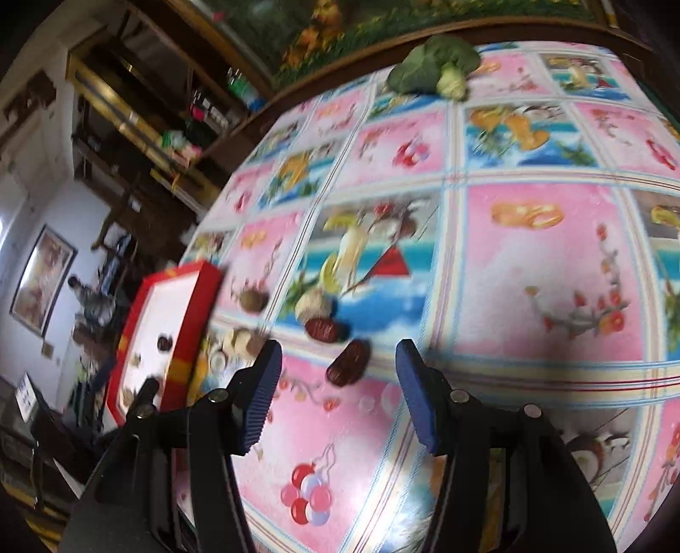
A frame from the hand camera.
does the spot at [471, 220] exceed 80 millimetres in distance from the camera
a) Yes
b) No
a

does the spot at [492, 434] exceed 100 millimetres in distance from the camera
a) Yes
b) No
b

does the spot at [390, 299] exceed 100 millimetres in distance from the camera
a) No
b) Yes
b

does the spot at [213, 398] exceed 97 millimetres in distance from the camera
a) No
b) Yes
a

does the spot at [291, 400] exceed 100 millimetres in distance from the camera
a) No
b) Yes
b

